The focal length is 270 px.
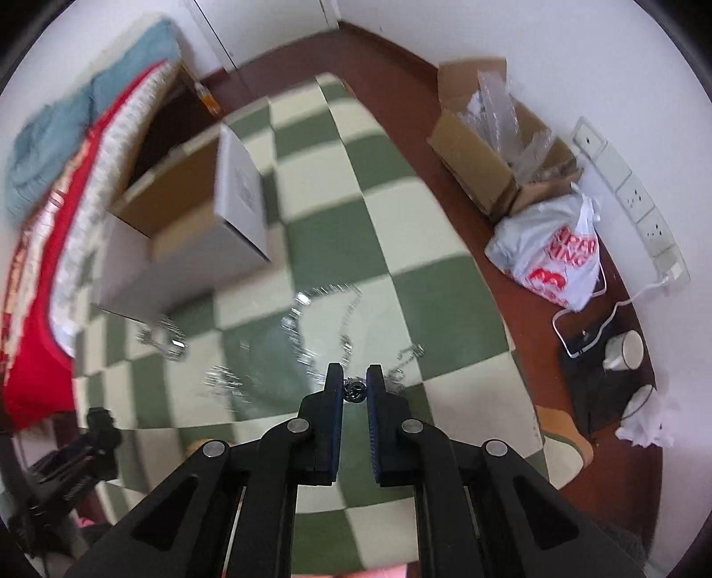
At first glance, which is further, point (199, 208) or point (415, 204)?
point (199, 208)

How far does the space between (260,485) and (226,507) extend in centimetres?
1.5

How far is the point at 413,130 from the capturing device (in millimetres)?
796

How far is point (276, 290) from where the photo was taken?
0.212 metres

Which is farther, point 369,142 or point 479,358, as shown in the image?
point 369,142

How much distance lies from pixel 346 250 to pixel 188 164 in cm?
18.6

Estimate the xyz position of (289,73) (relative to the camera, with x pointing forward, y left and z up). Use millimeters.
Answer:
(1112, 360, 1289)

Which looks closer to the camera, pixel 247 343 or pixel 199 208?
pixel 247 343

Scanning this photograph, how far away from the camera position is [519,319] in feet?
1.852

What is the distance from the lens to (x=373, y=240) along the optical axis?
0.208 metres

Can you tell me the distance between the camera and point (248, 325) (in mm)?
209

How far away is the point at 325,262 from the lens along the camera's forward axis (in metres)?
0.210

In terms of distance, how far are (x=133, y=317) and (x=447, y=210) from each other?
71.9cm

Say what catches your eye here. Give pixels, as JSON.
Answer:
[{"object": "silver necklace", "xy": [321, 320]}]

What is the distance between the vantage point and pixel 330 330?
0.195 m

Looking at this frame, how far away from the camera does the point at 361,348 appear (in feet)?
0.612

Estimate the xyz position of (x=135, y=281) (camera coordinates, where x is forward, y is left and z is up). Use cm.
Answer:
(17.4, 18.1, 1.7)

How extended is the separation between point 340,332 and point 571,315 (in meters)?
0.638
